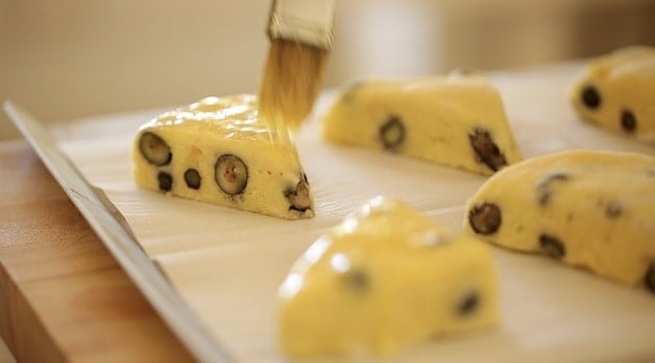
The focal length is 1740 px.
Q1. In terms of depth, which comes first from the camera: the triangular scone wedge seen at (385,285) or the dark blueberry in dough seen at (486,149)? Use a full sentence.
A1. Of the triangular scone wedge seen at (385,285) and the dark blueberry in dough seen at (486,149), the camera is closer to the triangular scone wedge.

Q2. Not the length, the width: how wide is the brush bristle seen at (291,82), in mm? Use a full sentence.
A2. The true width of the brush bristle seen at (291,82) is 21 mm.

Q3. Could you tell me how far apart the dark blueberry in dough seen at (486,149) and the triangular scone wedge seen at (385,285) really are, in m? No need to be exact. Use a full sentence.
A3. The vector from the dark blueberry in dough seen at (486,149) to the triangular scone wedge seen at (385,285) has a length of 0.19 m.

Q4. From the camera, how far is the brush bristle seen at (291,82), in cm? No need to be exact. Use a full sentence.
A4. The distance from the camera to the brush bristle seen at (291,82) is 64 cm.

